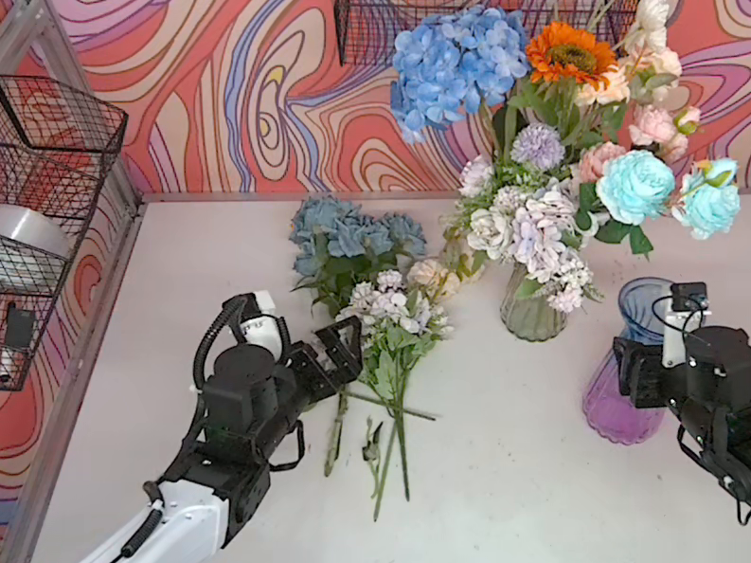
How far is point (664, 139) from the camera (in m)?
0.80
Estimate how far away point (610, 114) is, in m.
0.83
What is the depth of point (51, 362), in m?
1.02
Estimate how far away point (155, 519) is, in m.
0.55
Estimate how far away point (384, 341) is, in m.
0.95
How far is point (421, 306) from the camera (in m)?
0.97
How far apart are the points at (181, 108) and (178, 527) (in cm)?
77.8
